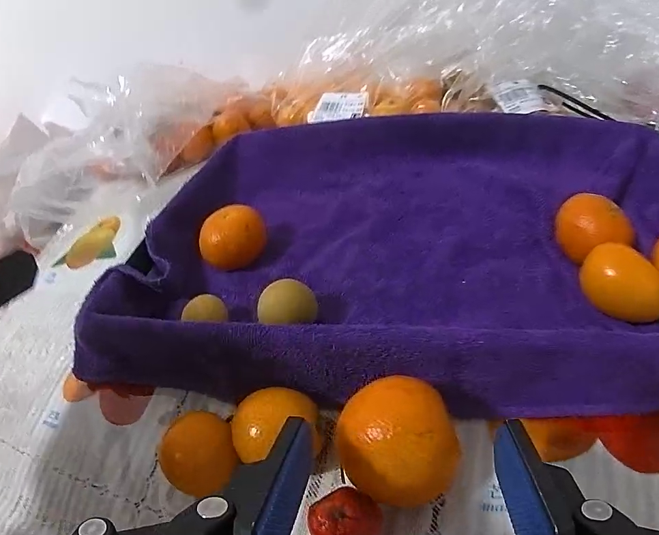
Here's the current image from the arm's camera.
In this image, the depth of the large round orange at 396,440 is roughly 111 millimetres.
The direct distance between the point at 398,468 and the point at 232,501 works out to 54 millimetres.
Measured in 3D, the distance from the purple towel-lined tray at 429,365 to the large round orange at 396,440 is 34 millimetres.
